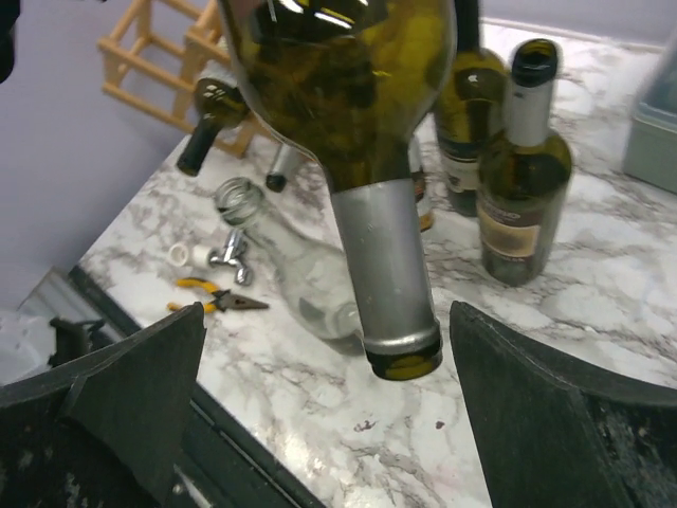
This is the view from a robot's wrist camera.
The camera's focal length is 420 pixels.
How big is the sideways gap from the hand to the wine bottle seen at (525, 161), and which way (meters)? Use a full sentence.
Measured left/right from the fingertips, the wine bottle seen at (525, 161) sits 0.142 m to the right.
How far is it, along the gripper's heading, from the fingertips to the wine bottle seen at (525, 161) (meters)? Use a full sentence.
The wine bottle seen at (525, 161) lies ahead of the gripper tips, along the gripper axis, by 0.169 m.
